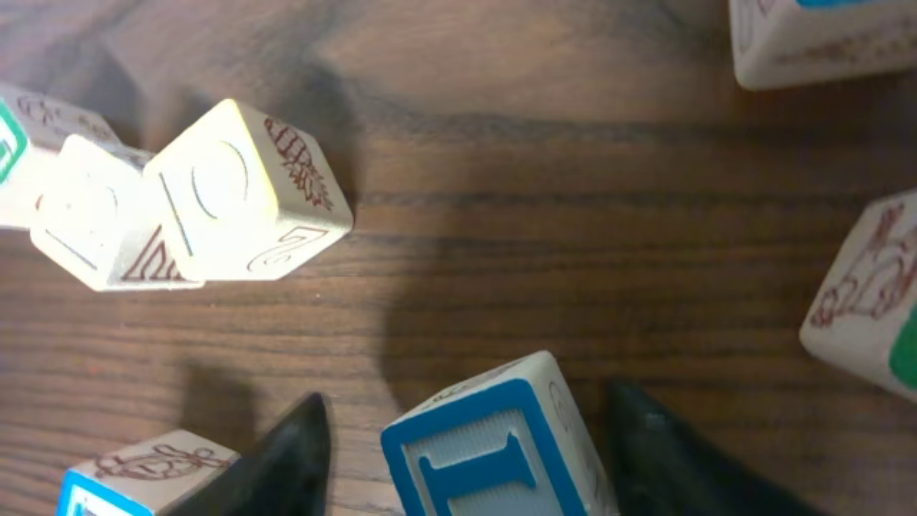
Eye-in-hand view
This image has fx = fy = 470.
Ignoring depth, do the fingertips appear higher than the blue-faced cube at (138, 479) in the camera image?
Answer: yes
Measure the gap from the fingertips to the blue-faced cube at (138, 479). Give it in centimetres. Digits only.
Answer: 7.7
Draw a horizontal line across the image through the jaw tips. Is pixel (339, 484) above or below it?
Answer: below
